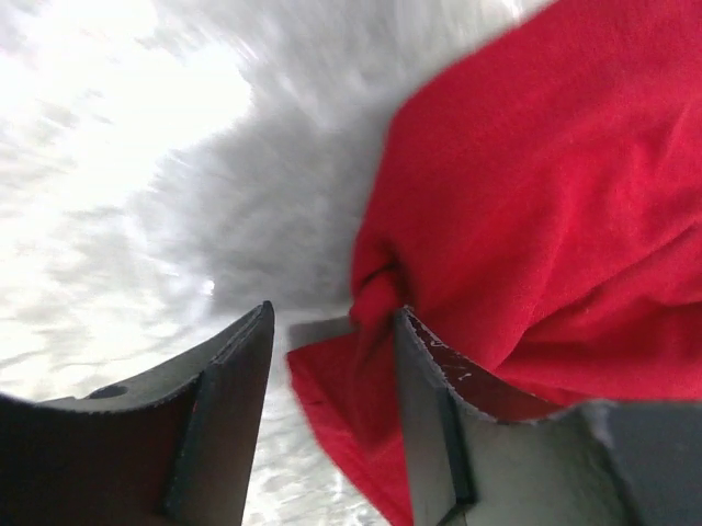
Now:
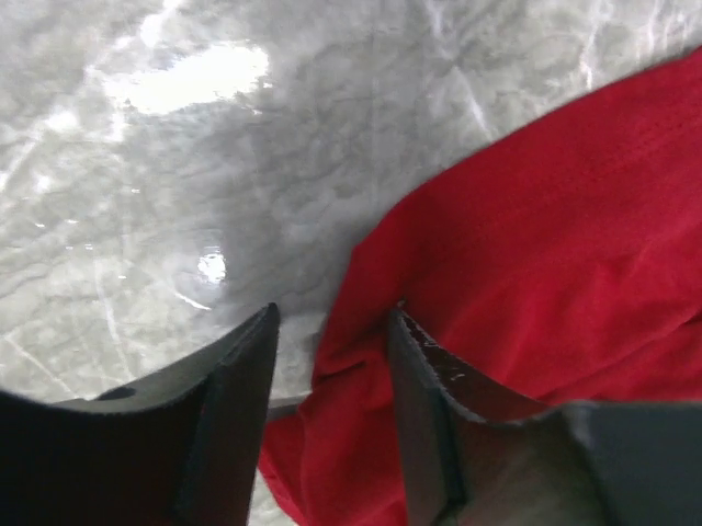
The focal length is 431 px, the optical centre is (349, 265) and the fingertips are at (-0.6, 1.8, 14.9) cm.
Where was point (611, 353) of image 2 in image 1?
[654, 238]
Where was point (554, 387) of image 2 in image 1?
[599, 281]
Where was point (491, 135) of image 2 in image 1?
[514, 10]
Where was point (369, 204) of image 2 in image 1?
[395, 87]
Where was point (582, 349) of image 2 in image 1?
[624, 236]
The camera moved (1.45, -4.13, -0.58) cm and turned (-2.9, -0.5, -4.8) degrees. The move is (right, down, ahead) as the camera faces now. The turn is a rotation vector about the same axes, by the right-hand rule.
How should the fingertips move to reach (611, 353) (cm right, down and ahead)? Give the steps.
Same point in image 1: (654, 238)
Lens distortion: small
Corrected for the turn = (654, 238) rotated by (2.9, 0.5, 4.8) degrees = (663, 242)
Disparity in y = 242 − 353 = -111 px
Pixels from centre = 242 − 265 = -23 px
Depth = (focal length × move down − pixels from centre × move ahead) ÷ disparity = (431 × (-4.13) − (-23) × (-0.58)) ÷ (-111) = (-1780.03 − 13.34) ÷ (-111) = -1793.37 ÷ (-111) = 16.2 cm
Right of the camera = (x − centre x) × depth ÷ focal length = (611 − 349) × 16.2 ÷ 431 = 9.8 cm
Down from the camera = (y − centre y) × depth ÷ focal length = (353 − 265) × 16.2 ÷ 431 = 3.3 cm
Offset = (right, down, depth) − fingertips = (9.8, 3.3, 16.2) − (-0.6, 1.8, 14.9) = (10.4, 1.5, 1.3) cm
Would closing now pinch that exact spot? no
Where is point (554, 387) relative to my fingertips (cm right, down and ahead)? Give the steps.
Same point in image 1: (599, 281)
Lens distortion: small
Corrected for the turn = (599, 281) rotated by (2.9, 0.5, 4.8) degrees = (602, 280)
Disparity in y = 280 − 387 = -107 px
Pixels from centre = 280 − 265 = 15 px
Depth = (focal length × move down − pixels from centre × move ahead) ÷ disparity = (431 × (-4.13) − 15 × (-0.58)) ÷ (-107) = (-1780.03 − (-8.7)) ÷ (-107) = -1771.33 ÷ (-107) = 16.6 cm
Right of the camera = (x − centre x) × depth ÷ focal length = (554 − 349) × 16.6 ÷ 431 = 7.9 cm
Down from the camera = (y − centre y) × depth ÷ focal length = (387 − 265) × 16.6 ÷ 431 = 4.7 cm
Offset = (right, down, depth) − fingertips = (7.9, 4.7, 16.6) − (-0.6, 1.8, 14.9) = (8.5, 2.9, 1.7) cm
Would closing now pinch that exact spot? no
